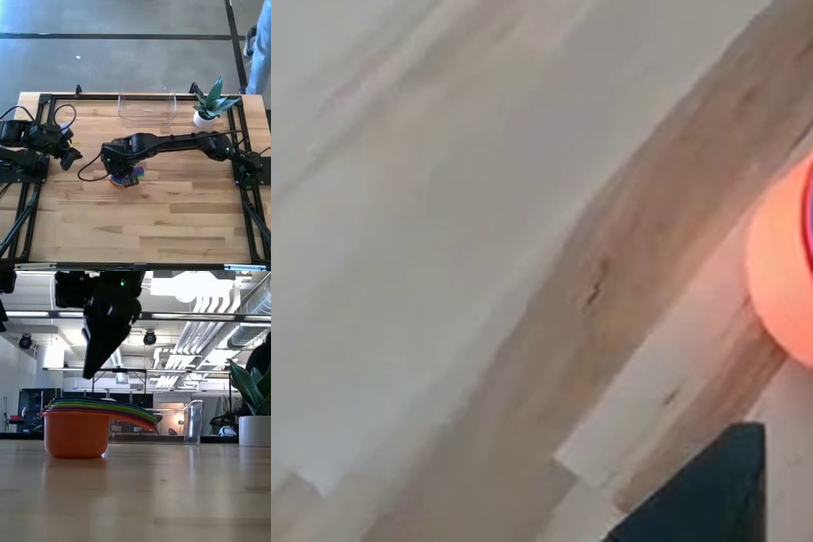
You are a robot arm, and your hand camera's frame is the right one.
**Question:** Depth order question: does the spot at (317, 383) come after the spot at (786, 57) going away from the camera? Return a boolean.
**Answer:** false

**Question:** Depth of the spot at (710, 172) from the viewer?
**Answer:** 12.8 inches

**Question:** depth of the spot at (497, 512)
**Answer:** 11.1 inches

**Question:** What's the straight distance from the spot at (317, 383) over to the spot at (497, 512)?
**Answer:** 2.5 inches

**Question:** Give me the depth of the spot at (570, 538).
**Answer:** 11.2 inches

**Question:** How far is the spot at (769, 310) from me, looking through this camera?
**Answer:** 12.1 inches

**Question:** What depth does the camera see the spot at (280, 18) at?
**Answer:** 12.0 inches

